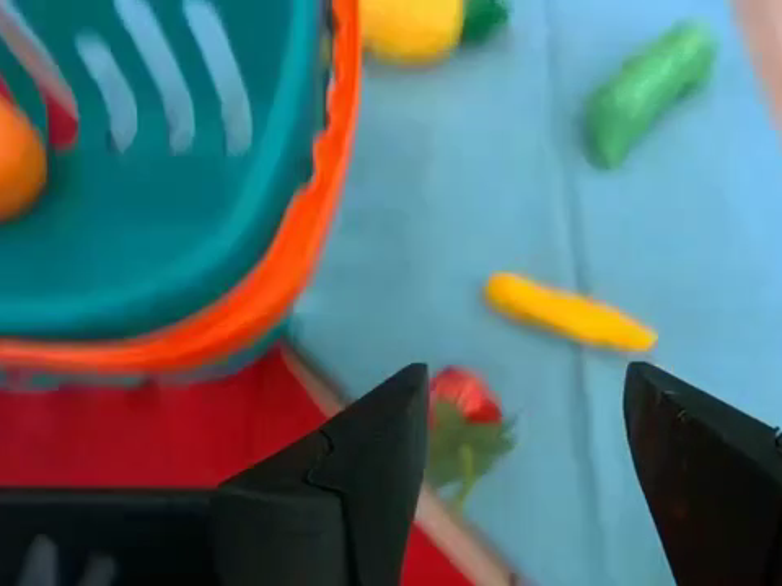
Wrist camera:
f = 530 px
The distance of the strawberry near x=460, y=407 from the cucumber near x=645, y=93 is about 6.5 inches.
